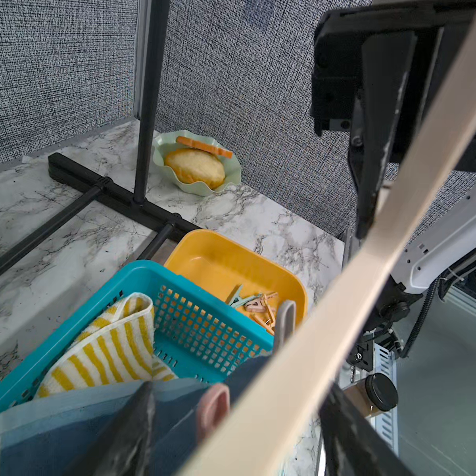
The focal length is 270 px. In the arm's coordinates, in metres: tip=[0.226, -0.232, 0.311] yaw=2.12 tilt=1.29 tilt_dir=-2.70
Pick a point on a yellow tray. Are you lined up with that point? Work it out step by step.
Yellow tray: at (216, 263)
Spot straight below the gripper: (234, 392)
Error right in the picture ≈ 0.061 m, after correcting for the viewing angle (in raw pixels, the point is left of the landing spot)
Error up in the picture ≈ 0.313 m
Picture right, in the arm's axes = (cos(yaw), sin(yaw)) = (cos(2.12), sin(2.12)) = (-0.522, 0.853)
Picture up, in the arm's axes = (-sin(yaw), cos(yaw)) = (-0.853, -0.522)
Move = error right * picture right + error up * picture up = 0.061 * (-0.522, 0.853) + 0.313 * (-0.853, -0.522) = (-0.299, -0.111) m
Goal = tip + move = (0.226, -0.232) + (-0.299, -0.111) = (-0.073, -0.343) m
Distance to move = sqrt((-0.299)^2 + (-0.111)^2) = 0.319 m
Lined up (within 0.02 m)? 0.319 >= 0.02, so no
